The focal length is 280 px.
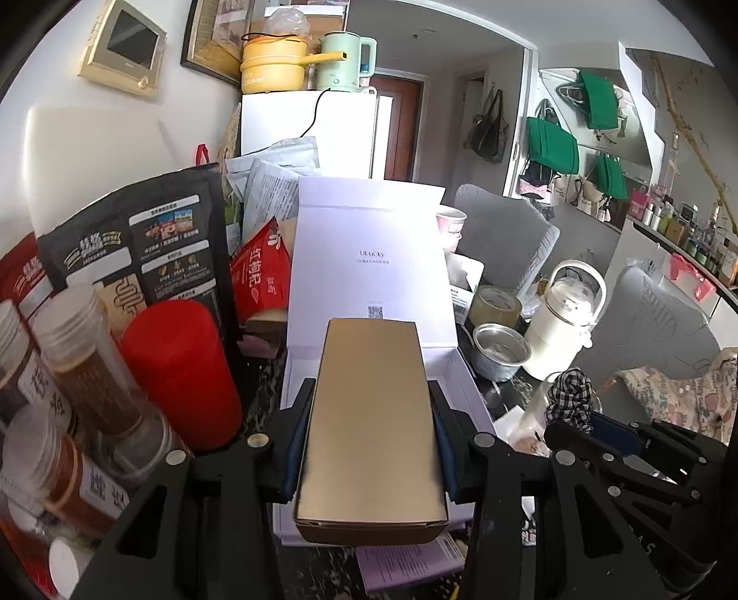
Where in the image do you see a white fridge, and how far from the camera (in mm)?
(309, 129), 763 mm

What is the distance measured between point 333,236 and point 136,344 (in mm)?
295

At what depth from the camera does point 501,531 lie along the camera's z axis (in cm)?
4.1

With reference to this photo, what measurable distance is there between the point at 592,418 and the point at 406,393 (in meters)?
0.13

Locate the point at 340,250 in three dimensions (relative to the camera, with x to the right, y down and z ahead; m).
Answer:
(-0.038, -0.086, 0.388)

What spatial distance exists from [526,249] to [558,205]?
172.9cm

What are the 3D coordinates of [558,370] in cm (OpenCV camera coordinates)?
(30.3, 9.2, 36.8)

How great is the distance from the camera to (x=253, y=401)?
0.33 meters

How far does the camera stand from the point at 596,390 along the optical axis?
0.45m

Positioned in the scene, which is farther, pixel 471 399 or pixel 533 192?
pixel 533 192

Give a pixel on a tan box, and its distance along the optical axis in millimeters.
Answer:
[371, 429], 89 millimeters

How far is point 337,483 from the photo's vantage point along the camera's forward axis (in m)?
0.07

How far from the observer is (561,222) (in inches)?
72.20

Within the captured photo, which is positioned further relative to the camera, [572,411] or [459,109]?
[459,109]

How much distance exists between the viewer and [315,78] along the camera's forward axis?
29.05 inches

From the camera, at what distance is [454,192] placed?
2.66m

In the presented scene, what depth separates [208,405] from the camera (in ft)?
0.76

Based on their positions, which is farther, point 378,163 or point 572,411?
point 378,163

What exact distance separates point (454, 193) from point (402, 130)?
138.9cm
